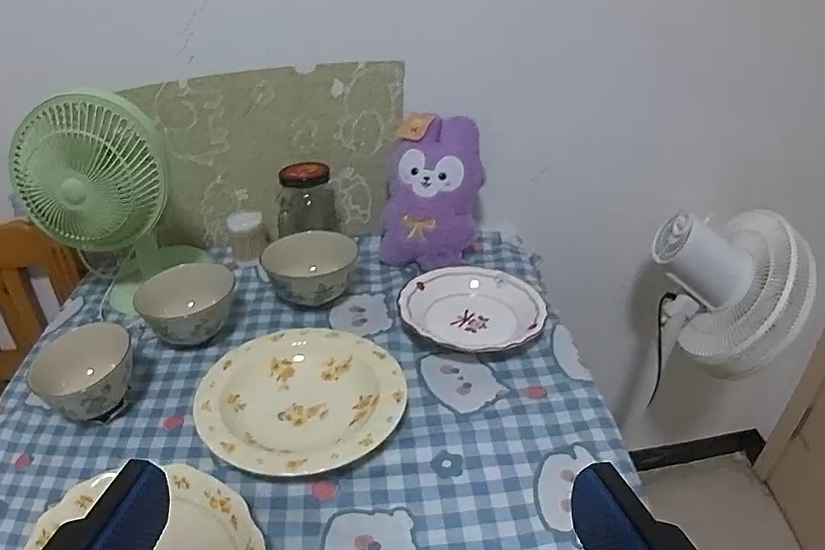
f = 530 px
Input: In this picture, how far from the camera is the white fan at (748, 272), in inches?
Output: 25.4 in
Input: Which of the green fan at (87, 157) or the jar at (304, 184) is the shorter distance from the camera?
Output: the green fan
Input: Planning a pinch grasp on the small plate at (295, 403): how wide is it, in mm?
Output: 204 mm
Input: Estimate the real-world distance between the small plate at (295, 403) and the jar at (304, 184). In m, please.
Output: 0.309 m
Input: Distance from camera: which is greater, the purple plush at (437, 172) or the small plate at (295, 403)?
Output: the purple plush
